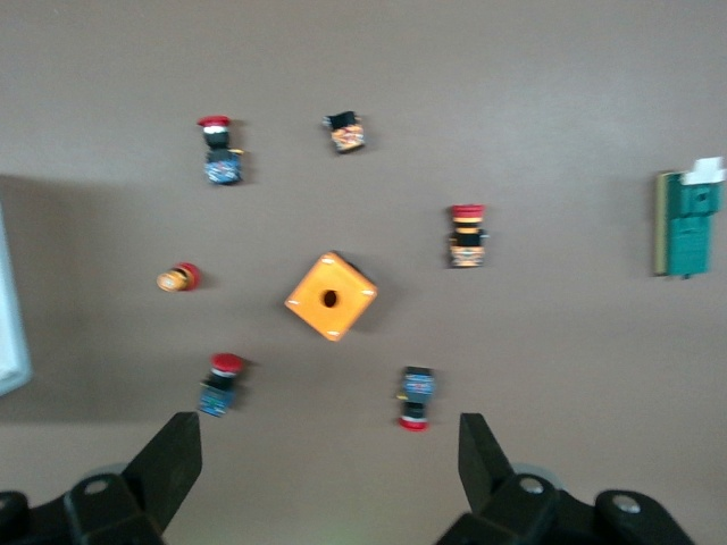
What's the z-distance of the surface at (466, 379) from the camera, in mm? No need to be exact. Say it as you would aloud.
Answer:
Five hundred seventy-eight millimetres
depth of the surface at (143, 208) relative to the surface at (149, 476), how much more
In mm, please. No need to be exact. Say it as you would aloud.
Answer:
Four hundred fifty-two millimetres
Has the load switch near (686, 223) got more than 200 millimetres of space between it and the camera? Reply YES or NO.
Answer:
YES
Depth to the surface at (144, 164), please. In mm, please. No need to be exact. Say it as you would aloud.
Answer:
Five hundred fifty-seven millimetres
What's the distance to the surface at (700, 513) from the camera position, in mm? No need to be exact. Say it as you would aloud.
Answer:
Five hundred eighty-nine millimetres
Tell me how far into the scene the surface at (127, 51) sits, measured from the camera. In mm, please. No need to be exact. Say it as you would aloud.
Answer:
Five hundred thirty-five millimetres
